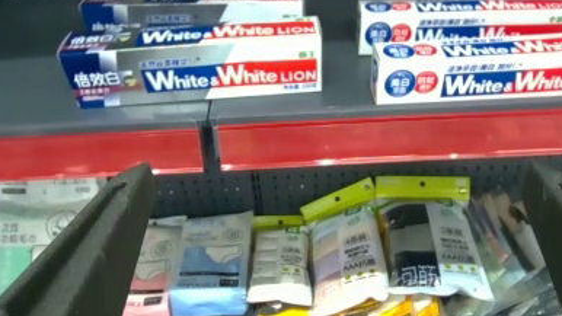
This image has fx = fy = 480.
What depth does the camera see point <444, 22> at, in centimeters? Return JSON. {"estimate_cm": 47.8}
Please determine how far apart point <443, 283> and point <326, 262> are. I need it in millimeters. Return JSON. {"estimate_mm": 186}
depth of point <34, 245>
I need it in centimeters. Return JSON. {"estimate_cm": 75.0}
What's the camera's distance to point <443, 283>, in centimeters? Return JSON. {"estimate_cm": 64.7}
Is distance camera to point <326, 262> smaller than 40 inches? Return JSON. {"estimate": true}
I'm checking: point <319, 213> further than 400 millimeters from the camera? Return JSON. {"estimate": true}
